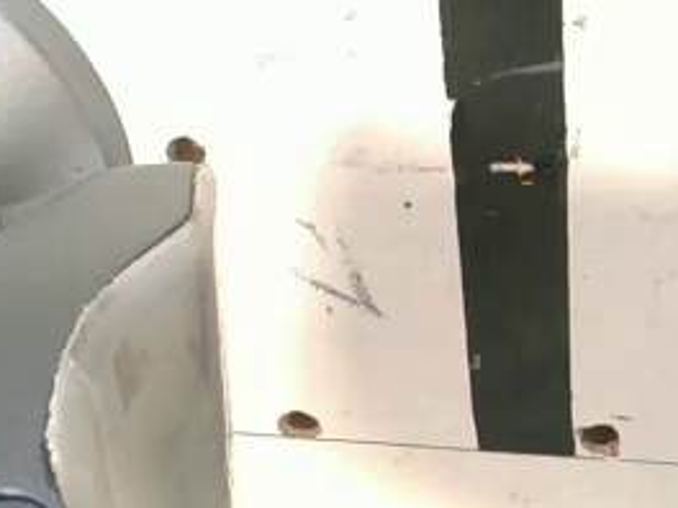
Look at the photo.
[request] How far does the camera sit from the point at x=237, y=306? A rough figure will do.
[reply] 22 centimeters
[request] How far does the camera sit from the point at x=389, y=460? A rough figure will do.
[reply] 23 centimeters
[request] How far does the camera sit from the point at x=155, y=57? A rough figure will do.
[reply] 19 centimeters
[request] How far does the camera sit from the point at x=658, y=137? A rough figure will do.
[reply] 18 centimeters
[request] How far does the camera sit from the point at x=440, y=501? A rough figure will do.
[reply] 24 centimeters
[request] How far does the camera sit from the point at x=548, y=211? A rough figure will do.
[reply] 19 centimeters
[request] how far away is the point at x=550, y=132 from the camera in this shot
A rough figure will do.
[reply] 18 centimeters
